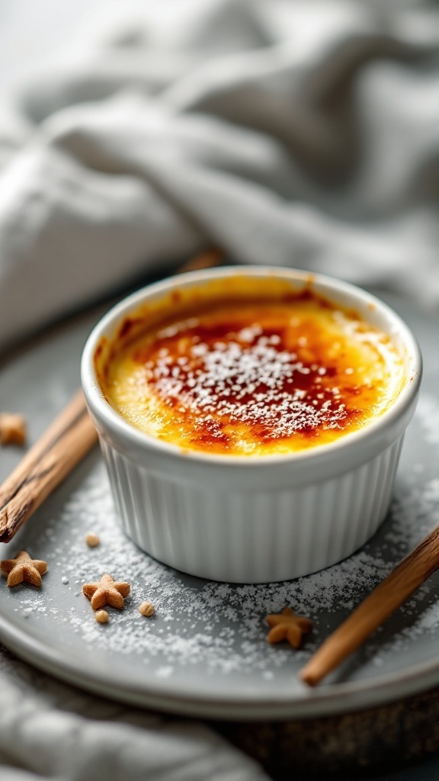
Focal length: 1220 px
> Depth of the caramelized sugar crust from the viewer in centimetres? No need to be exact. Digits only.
35
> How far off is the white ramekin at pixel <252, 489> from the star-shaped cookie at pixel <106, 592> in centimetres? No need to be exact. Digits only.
5
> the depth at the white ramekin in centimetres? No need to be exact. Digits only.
30
